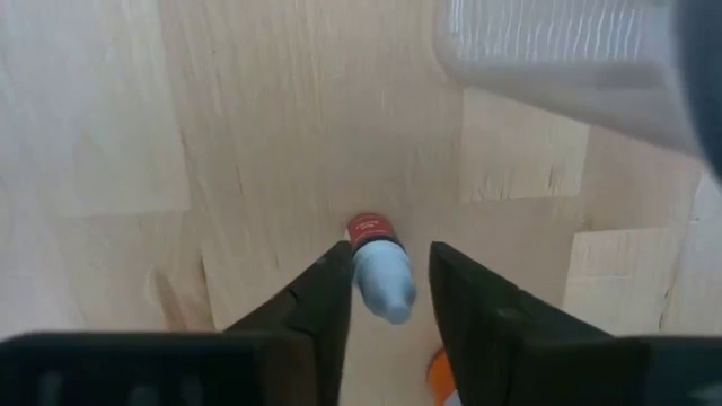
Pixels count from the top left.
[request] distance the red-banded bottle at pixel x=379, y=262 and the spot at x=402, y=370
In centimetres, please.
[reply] ~7.4 cm
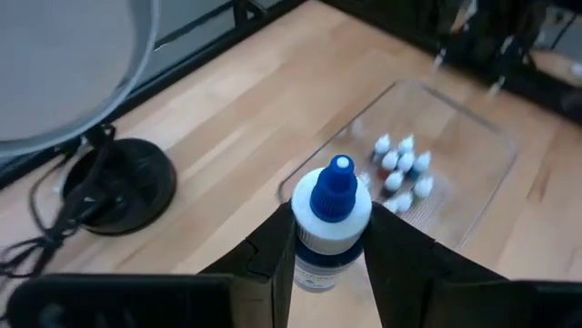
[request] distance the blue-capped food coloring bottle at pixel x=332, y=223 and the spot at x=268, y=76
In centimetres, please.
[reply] ~45.7 cm
